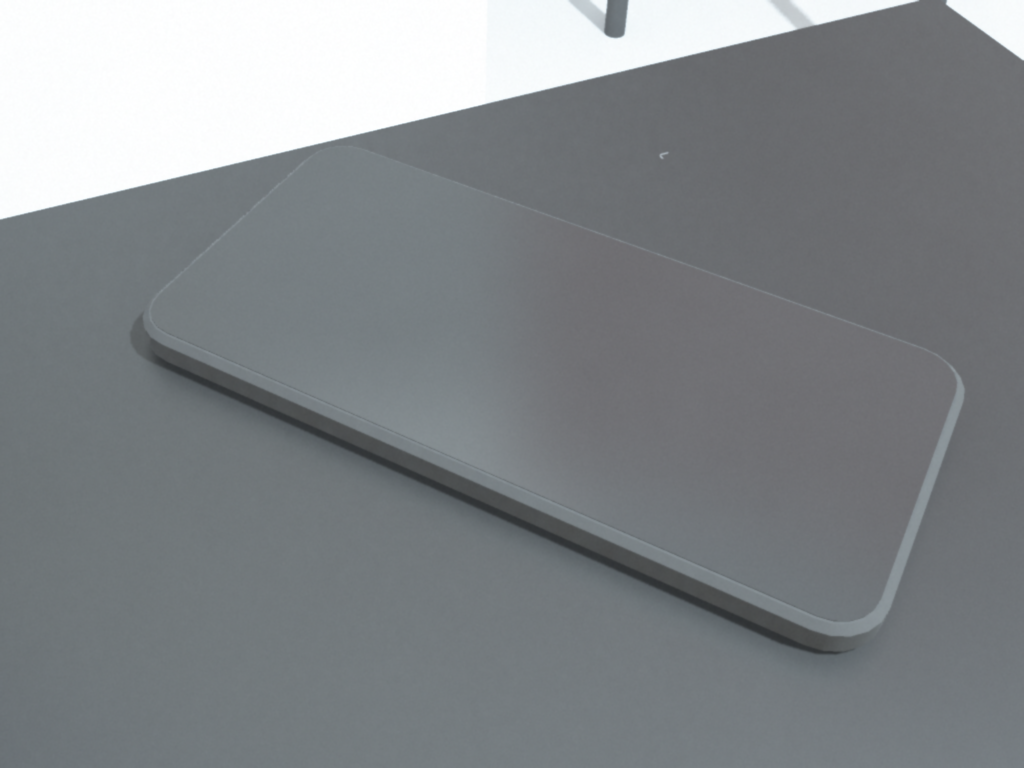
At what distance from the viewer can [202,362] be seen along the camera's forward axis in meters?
0.239

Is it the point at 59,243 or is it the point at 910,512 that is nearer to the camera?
the point at 910,512

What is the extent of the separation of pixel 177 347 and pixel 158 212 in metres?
0.055

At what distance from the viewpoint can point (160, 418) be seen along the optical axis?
0.777 ft

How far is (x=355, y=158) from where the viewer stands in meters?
0.285

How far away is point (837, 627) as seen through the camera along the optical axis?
200mm

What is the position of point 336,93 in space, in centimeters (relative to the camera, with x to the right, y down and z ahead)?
(-10.8, -17.8, 72.0)

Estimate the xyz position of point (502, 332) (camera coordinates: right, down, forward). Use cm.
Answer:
(-0.2, -1.1, 24.5)

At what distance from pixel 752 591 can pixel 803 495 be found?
2.5 centimetres

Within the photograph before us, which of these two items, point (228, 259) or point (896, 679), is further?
point (228, 259)

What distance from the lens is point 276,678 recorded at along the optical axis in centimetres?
19.8

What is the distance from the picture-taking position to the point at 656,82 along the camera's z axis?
1.074 ft

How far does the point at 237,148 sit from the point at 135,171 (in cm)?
6.2

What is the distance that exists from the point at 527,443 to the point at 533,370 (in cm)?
1.9

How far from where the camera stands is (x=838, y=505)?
217mm

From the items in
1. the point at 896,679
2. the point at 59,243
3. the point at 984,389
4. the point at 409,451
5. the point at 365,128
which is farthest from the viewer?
the point at 365,128

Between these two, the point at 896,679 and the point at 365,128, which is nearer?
the point at 896,679

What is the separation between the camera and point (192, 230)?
277mm

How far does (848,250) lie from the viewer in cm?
28.0

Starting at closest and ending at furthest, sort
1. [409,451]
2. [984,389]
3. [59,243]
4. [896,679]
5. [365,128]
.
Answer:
[896,679] < [409,451] < [984,389] < [59,243] < [365,128]

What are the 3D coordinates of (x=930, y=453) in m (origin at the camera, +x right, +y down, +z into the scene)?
(0.081, 0.013, 0.227)

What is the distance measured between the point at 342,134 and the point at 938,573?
0.590 m

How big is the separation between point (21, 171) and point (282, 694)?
1.814 ft
